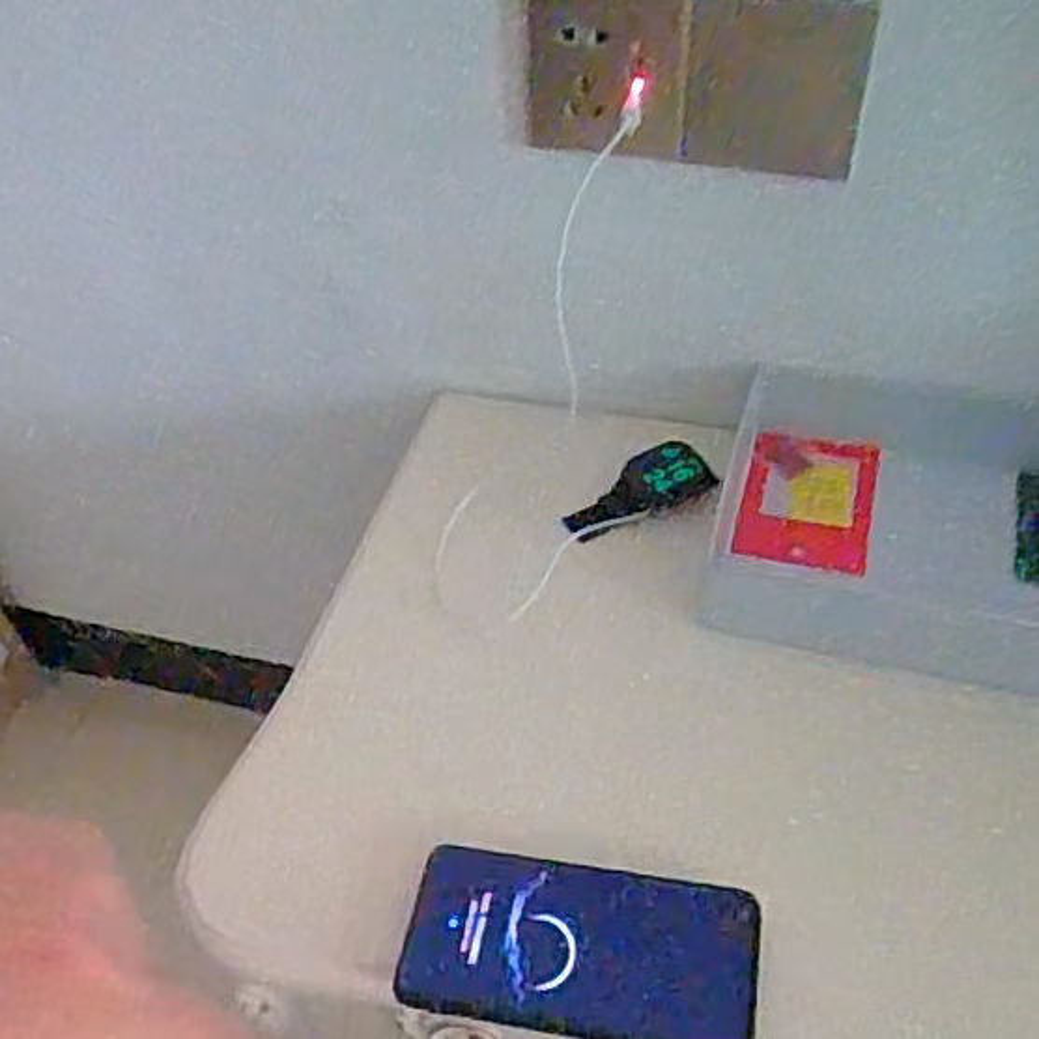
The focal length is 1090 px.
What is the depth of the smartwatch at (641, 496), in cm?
64.3
